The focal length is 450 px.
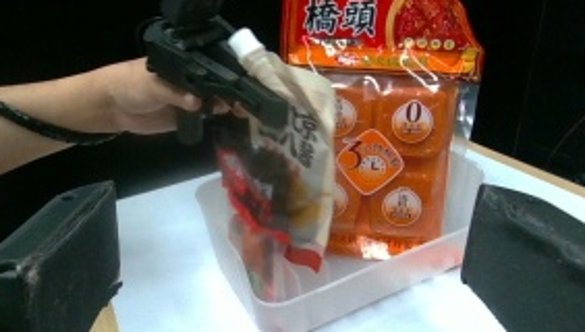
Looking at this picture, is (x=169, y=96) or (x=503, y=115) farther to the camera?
(x=503, y=115)

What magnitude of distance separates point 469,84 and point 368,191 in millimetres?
133

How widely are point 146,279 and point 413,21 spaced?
0.36 metres

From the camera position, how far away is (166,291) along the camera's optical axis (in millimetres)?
424

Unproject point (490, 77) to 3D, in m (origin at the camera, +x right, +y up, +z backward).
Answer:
(0.627, 0.279, -1.526)

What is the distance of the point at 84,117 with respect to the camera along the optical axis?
1.288 feet

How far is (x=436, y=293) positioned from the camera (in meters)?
0.40

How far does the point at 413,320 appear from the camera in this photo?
14.84 inches

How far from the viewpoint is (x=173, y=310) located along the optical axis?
400 millimetres

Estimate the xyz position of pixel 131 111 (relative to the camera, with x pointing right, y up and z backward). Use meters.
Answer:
(-0.142, 0.048, -0.387)

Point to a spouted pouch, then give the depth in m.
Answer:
(279,183), 0.330 m

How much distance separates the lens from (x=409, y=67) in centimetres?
42.8

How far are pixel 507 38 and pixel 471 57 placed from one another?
3.851ft

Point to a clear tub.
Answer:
[347,287]

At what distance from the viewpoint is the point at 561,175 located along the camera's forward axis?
1.58 m

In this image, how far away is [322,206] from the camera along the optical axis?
316 millimetres

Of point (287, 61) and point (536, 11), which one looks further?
point (536, 11)

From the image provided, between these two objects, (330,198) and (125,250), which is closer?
(330,198)

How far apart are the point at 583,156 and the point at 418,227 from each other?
4.459 ft
